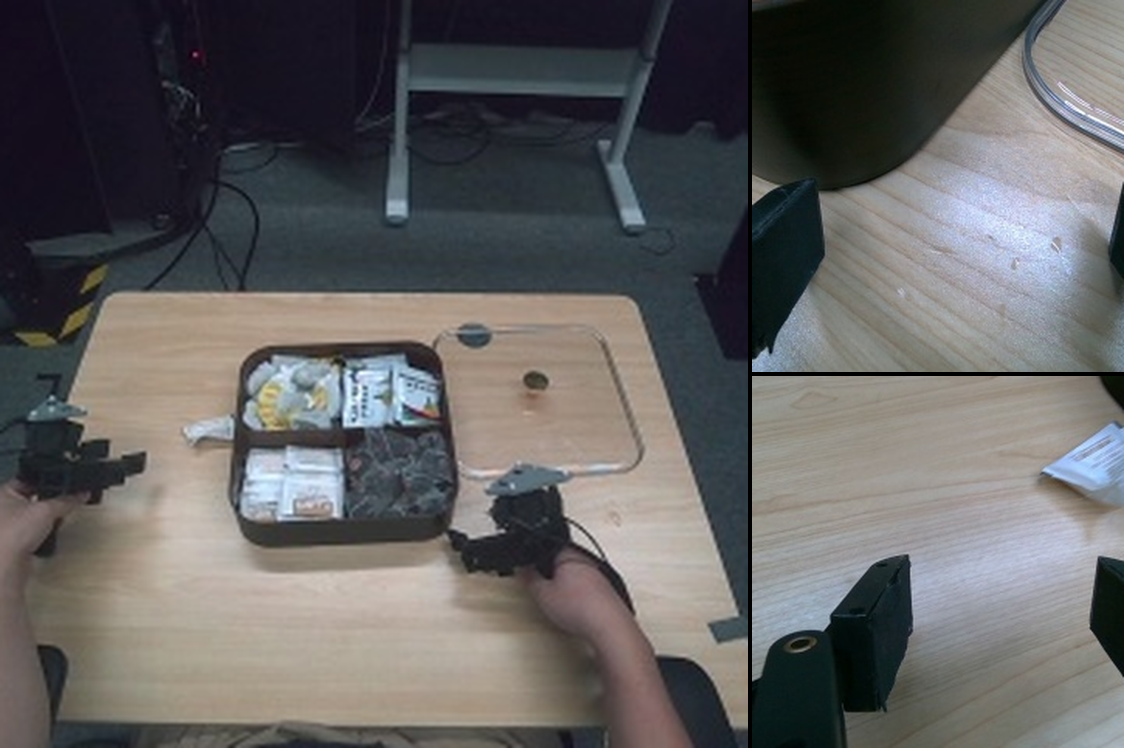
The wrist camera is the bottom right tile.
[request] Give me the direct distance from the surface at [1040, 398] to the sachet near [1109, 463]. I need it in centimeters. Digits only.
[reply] 6.0
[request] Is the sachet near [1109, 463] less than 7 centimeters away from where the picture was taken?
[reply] No
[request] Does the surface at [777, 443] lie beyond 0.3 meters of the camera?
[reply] No
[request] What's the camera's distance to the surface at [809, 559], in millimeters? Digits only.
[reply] 132
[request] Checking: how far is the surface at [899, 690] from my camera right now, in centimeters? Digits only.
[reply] 11.3
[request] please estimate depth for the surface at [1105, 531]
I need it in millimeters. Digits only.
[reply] 148
